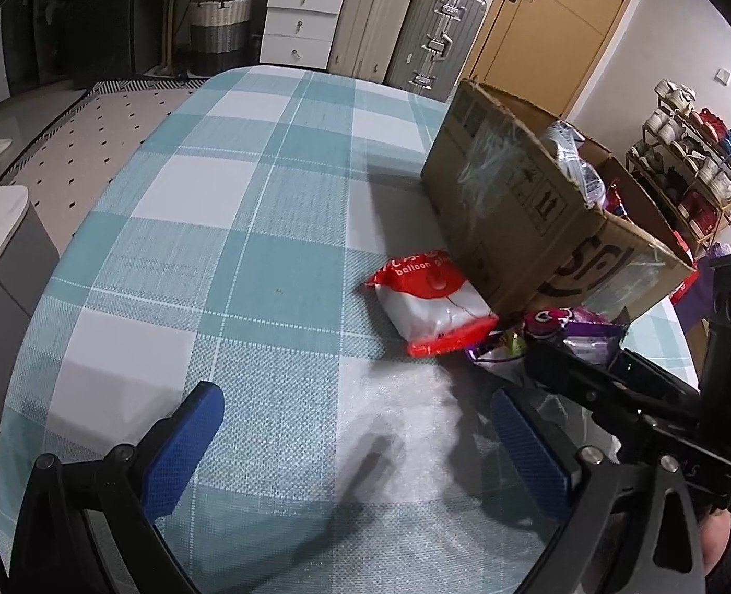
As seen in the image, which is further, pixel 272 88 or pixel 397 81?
pixel 397 81

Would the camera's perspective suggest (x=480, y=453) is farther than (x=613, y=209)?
No

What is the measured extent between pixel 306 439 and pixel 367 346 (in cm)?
5.9

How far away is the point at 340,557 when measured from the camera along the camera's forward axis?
0.347ft

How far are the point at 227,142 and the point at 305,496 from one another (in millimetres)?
267

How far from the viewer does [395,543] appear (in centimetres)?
11.4

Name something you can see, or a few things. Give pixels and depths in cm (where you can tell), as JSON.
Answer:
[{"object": "cardboard box", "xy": [539, 211], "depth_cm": 14.7}, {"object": "purple packet", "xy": [570, 331], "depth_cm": 14.7}, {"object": "red-and-white packet", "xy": [432, 302], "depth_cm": 16.7}, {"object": "checked tablecloth", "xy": [241, 258], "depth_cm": 17.8}, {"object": "shoe rack", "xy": [690, 174]}]

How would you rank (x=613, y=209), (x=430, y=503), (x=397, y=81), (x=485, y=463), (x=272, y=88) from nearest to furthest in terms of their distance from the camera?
1. (x=430, y=503)
2. (x=485, y=463)
3. (x=613, y=209)
4. (x=272, y=88)
5. (x=397, y=81)

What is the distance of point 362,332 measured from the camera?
0.17m

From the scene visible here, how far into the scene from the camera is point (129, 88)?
1.15 m

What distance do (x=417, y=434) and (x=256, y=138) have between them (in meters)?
0.27

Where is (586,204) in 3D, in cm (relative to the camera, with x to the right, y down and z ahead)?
(10.2, -4.2, 11.8)

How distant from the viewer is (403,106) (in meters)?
0.39

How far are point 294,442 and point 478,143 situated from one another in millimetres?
212

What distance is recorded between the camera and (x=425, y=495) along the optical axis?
5.17 inches

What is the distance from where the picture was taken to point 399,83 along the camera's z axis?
1510 millimetres

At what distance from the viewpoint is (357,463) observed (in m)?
0.13

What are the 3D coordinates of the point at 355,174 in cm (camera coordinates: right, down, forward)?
(-0.8, -10.3, 25.8)
